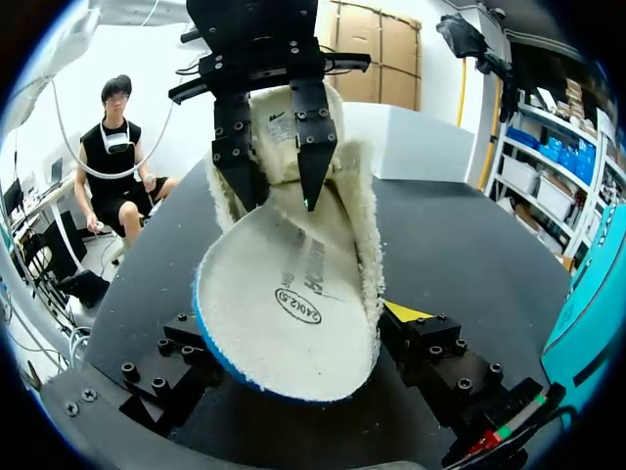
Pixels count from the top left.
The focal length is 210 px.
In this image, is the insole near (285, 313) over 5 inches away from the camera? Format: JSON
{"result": false}
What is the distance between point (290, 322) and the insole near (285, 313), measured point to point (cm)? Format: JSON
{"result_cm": 0.4}
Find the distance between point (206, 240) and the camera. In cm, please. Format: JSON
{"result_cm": 19.0}
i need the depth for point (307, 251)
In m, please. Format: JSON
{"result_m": 0.103}
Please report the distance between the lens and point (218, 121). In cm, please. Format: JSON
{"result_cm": 10.3}
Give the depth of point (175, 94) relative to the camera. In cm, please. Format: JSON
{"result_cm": 9.6}
